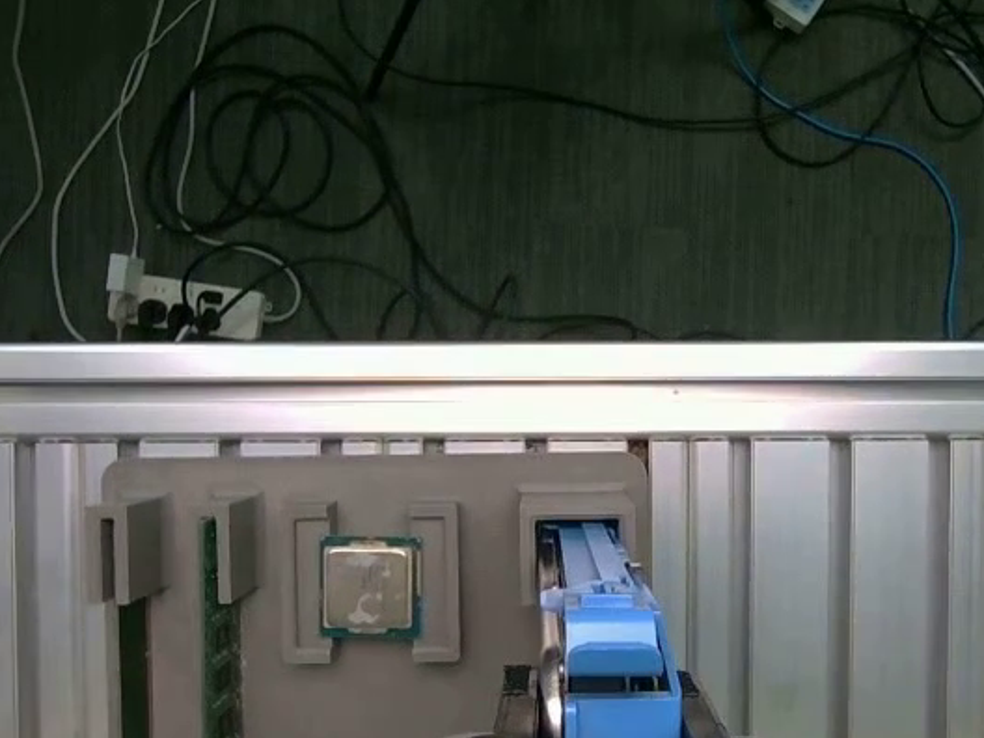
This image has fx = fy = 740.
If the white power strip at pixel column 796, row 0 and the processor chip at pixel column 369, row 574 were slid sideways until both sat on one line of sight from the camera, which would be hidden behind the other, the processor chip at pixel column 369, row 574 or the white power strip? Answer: The white power strip.
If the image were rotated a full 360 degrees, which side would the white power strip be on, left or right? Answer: Right.
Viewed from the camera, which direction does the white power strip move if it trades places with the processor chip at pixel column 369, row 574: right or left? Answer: Left.
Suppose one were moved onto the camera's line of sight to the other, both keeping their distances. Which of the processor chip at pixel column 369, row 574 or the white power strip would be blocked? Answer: The white power strip.
